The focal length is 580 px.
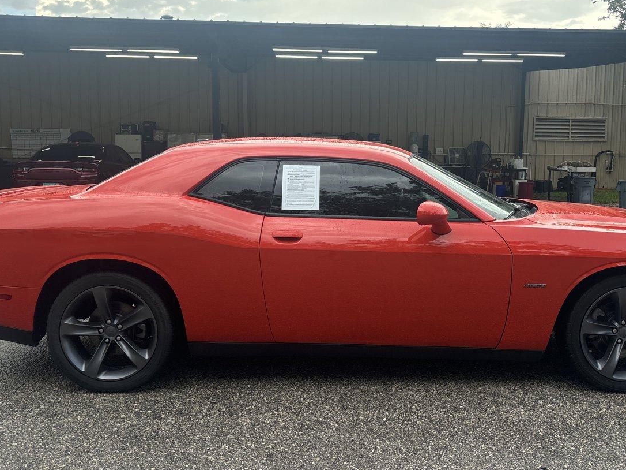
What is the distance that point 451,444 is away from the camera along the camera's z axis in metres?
2.76

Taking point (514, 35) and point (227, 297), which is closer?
point (227, 297)

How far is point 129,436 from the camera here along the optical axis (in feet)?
9.40

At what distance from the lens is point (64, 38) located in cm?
1274

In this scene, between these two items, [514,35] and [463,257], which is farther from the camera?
[514,35]

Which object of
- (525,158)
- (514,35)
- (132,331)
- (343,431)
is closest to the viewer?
(343,431)

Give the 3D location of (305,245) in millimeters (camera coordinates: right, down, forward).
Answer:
(-41, 54, 3206)

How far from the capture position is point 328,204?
3351 millimetres

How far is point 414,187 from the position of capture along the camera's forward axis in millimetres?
3353

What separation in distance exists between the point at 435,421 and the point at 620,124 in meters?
19.0

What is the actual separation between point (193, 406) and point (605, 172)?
747 inches

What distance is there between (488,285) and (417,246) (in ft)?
1.47

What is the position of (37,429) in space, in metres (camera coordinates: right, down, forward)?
(-1.36, 0.96, 2.95)

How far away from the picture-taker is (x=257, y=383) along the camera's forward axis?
3501mm

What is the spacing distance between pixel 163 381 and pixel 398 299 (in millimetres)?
1478

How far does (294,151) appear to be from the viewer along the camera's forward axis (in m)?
3.48

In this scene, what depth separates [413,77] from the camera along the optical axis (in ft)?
60.4

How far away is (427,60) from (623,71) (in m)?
6.65

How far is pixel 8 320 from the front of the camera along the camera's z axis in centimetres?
338

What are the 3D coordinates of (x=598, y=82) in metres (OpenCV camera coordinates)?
(9.27, -4.93, 18.56)

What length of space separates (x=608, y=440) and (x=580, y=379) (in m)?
0.68

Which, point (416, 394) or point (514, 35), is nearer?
point (416, 394)

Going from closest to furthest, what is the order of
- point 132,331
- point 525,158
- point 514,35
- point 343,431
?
point 343,431, point 132,331, point 514,35, point 525,158
